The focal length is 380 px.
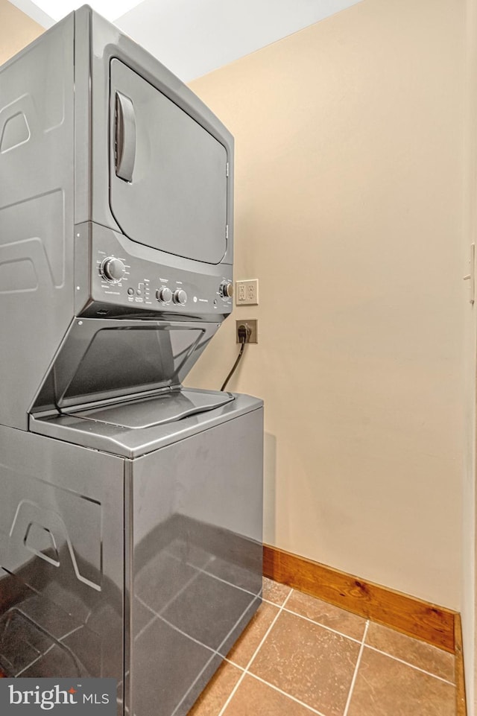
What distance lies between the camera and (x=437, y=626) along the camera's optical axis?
1.38m

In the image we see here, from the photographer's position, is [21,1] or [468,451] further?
[21,1]

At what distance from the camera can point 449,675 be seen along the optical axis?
1.28 metres

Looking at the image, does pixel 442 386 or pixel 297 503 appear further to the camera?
pixel 297 503

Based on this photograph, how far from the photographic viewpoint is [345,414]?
1.57 m

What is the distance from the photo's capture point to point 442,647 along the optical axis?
1383 mm

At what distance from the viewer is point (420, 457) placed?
4.68 feet

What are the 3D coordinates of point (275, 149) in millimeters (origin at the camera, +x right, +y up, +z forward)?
(166, 940, 1717)

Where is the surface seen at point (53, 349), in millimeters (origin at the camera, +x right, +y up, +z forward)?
(-488, 22, 1004)

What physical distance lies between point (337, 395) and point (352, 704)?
100 cm

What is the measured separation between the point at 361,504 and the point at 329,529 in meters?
0.19

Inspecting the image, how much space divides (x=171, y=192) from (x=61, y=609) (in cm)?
122

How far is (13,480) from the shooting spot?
1.12m

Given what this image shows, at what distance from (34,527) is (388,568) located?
4.21 feet

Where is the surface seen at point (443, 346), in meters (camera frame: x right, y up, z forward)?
(0.74, 0.04, 1.37)

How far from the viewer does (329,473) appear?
1.62 meters

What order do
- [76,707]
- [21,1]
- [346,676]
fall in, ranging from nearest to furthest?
1. [76,707]
2. [346,676]
3. [21,1]

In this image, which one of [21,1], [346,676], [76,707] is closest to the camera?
[76,707]

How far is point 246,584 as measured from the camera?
142 centimetres

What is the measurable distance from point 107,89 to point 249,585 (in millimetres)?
1645

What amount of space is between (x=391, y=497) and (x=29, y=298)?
144cm

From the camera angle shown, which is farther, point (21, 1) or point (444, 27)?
point (21, 1)

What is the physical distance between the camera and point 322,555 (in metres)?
1.65
